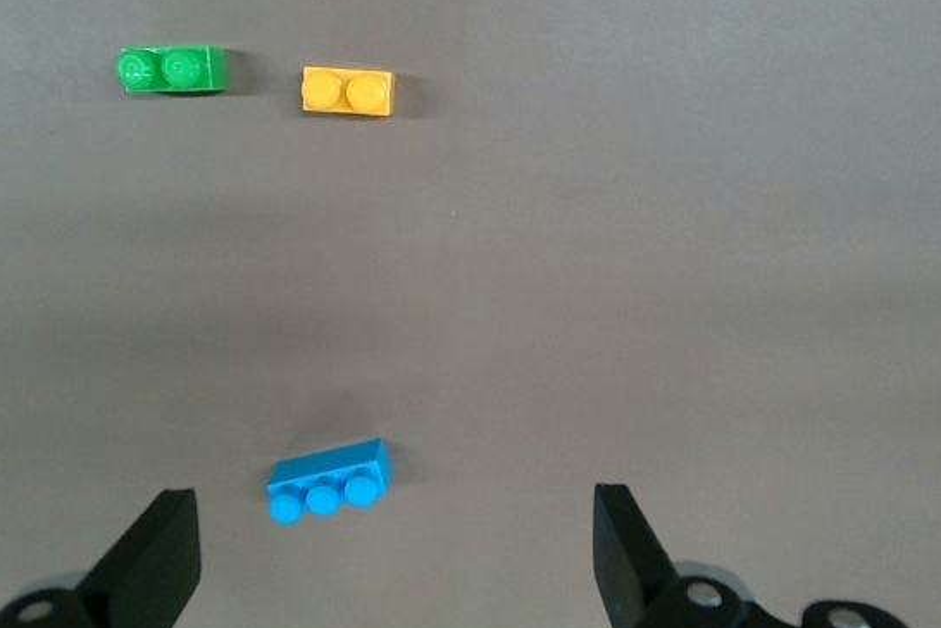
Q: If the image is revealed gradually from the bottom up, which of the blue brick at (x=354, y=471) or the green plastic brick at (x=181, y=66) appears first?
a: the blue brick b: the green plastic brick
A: a
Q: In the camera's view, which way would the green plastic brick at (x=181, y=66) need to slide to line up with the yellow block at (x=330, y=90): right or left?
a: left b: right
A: b
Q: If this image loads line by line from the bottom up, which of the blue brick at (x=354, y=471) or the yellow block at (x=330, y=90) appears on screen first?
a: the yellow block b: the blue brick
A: b
